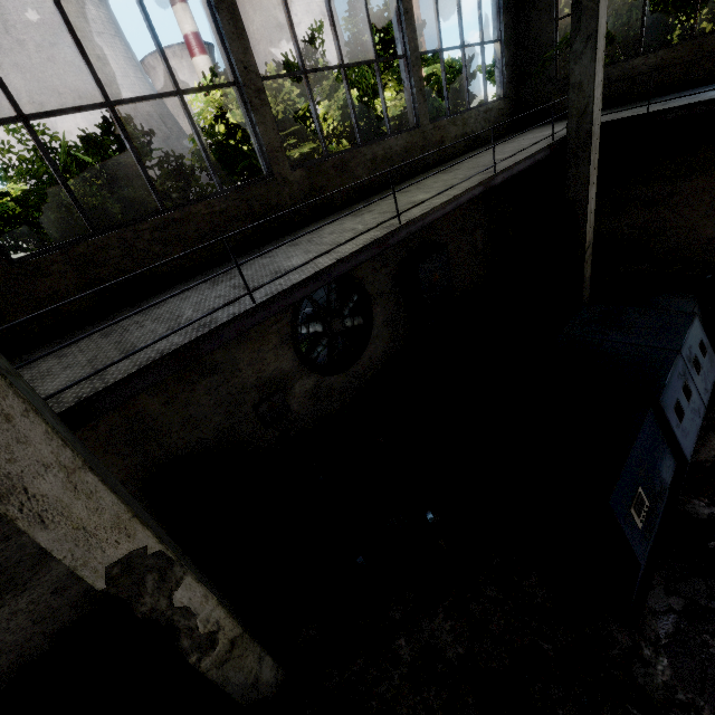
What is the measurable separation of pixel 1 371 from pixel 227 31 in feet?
18.3

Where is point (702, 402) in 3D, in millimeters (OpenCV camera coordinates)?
(4451, 584, 4617)

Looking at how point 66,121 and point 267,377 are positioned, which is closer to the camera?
point 267,377

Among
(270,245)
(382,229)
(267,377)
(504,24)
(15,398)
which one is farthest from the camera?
(504,24)

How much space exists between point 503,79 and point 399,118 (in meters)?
3.65

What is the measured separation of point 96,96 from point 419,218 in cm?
7250

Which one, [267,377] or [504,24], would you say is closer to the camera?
[267,377]

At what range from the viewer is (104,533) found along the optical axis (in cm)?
253

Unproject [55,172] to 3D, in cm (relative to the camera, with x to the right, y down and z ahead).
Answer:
(-354, -217, 419)

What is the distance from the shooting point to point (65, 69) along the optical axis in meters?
51.0

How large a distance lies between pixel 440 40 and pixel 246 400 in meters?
8.89

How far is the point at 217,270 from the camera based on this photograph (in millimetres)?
5355

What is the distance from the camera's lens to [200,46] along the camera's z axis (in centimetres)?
6769

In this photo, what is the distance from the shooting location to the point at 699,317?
534 centimetres

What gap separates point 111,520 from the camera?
8.34 feet

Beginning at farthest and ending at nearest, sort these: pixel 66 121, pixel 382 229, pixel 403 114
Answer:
pixel 66 121, pixel 403 114, pixel 382 229

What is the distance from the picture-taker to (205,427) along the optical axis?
603 cm

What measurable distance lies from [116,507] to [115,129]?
64.8ft

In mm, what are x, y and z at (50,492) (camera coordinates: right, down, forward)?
(-1943, 853, 2266)

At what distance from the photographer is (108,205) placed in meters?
16.0

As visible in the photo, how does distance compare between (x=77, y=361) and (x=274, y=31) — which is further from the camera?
(x=274, y=31)

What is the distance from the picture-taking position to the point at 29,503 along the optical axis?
2.21m

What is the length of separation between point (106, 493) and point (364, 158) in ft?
23.1
